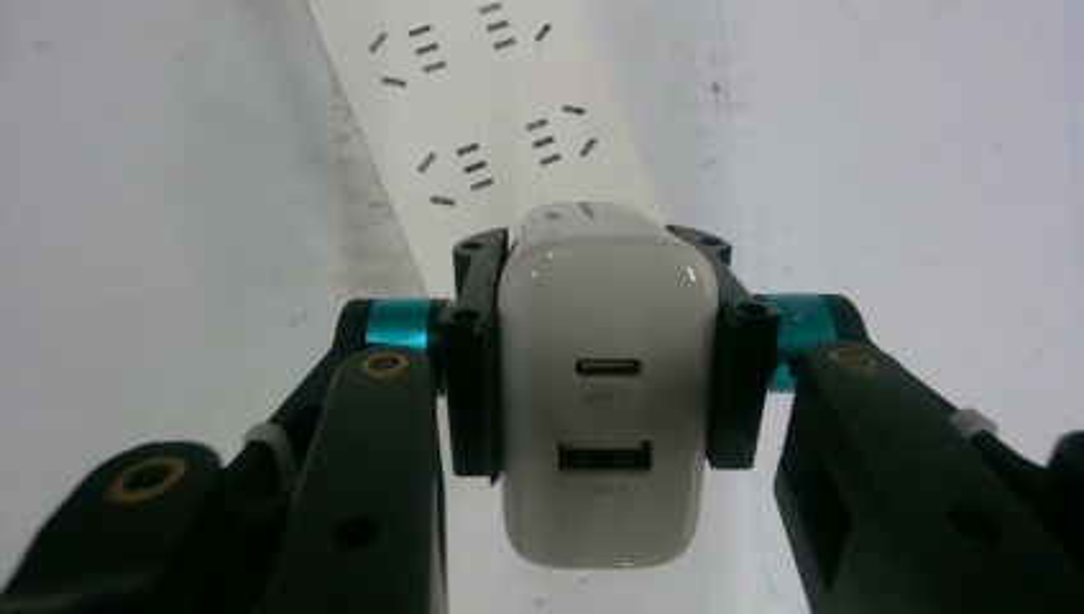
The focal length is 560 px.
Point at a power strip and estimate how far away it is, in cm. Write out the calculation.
Location: (476, 83)
Opposite edges: (371, 155), (602, 65)
Apparent size = √((602 - 371)² + (155 - 65)²) = 248 px
Actual size ≈ 8.5 cm
Depth = focal length · actual size / apparent size = 560 · 8.5 / 248 = 19.2 cm
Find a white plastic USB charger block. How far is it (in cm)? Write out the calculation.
Location: (607, 305)
Opposite edges: (502, 385), (709, 385)
Apparent size = 709 - 502 = 207 px
Actual size ≈ 3.2 cm
Depth = focal length · actual size / apparent size = 560 · 3.2 / 207 = 8.7 cm
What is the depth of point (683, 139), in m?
0.230
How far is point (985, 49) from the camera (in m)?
0.257
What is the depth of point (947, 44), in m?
0.253
